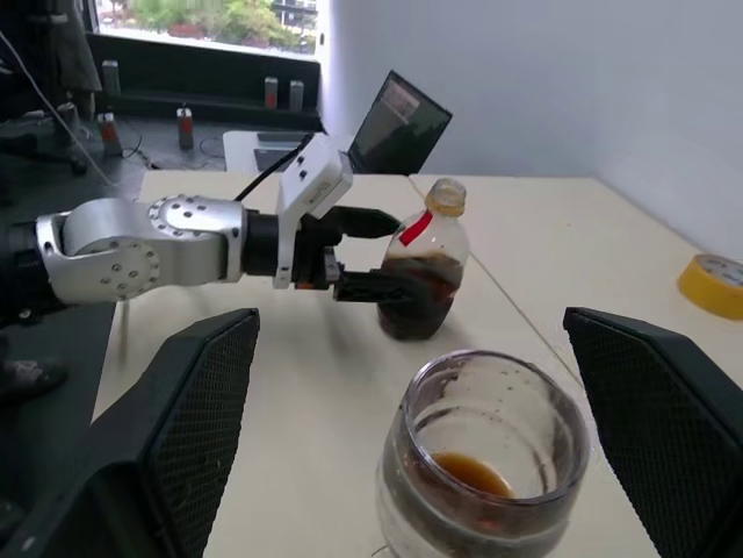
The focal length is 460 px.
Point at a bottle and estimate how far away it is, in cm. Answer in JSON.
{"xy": [430, 249], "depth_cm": 36.9}
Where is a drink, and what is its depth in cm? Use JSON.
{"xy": [419, 319], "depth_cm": 39.9}
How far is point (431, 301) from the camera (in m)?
0.389
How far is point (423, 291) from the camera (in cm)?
38.2
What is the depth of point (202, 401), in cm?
7.0
